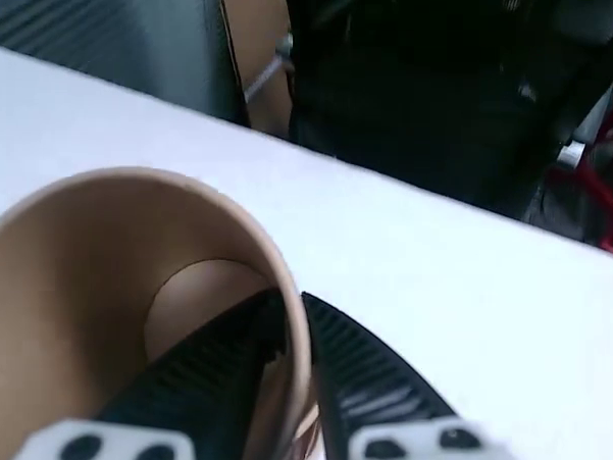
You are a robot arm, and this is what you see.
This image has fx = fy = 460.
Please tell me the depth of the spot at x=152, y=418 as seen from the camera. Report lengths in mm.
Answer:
approximately 84 millimetres
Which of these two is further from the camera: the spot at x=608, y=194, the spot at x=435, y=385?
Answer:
the spot at x=608, y=194
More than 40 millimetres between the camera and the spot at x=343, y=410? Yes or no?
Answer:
yes
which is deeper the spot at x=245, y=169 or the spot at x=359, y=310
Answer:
the spot at x=245, y=169
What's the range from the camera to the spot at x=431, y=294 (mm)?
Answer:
approximately 378 millimetres
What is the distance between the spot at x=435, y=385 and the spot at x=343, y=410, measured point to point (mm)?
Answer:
approximately 276 millimetres
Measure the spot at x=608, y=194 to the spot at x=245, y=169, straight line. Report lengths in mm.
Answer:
approximately 1195 millimetres
